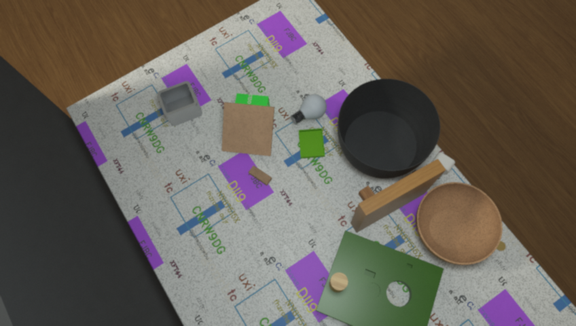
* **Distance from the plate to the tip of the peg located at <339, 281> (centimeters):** 5.8 centimetres
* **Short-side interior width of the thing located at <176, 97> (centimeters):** 5.6 centimetres
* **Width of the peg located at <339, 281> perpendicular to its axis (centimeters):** 3.3 centimetres
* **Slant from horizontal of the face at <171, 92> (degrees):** 89°
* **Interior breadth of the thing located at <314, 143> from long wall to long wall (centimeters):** 5.2 centimetres
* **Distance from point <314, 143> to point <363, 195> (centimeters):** 16.9 centimetres
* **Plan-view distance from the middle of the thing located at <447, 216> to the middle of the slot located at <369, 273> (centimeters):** 20.3 centimetres
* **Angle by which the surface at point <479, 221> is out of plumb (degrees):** 43°
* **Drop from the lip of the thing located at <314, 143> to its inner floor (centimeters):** 0.8 centimetres
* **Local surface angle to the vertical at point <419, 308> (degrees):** 90°
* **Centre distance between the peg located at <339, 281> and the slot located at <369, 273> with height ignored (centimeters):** 7.0 centimetres
